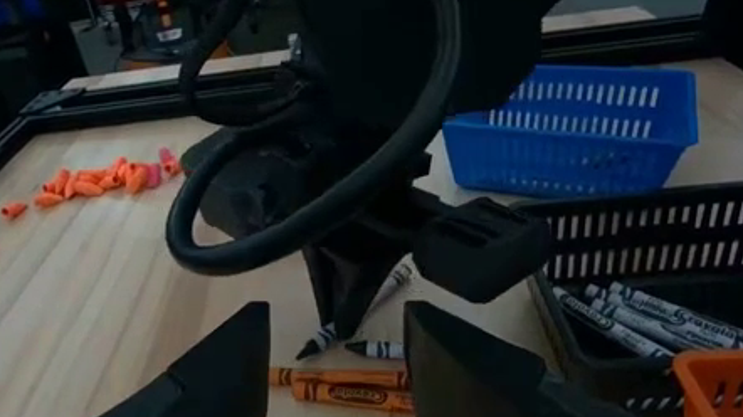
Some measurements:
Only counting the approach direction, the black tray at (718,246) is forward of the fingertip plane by 17.2 cm.
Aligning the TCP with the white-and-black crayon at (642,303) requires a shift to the right.
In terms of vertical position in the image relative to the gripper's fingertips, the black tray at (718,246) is further up.
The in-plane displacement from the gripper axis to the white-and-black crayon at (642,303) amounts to 16.6 cm right and 7.2 cm down.
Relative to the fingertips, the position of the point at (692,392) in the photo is lower.
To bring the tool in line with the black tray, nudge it right.
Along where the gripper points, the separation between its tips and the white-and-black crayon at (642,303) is 15.3 cm.
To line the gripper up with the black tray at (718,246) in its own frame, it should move 21.3 cm right and 4.8 cm down.
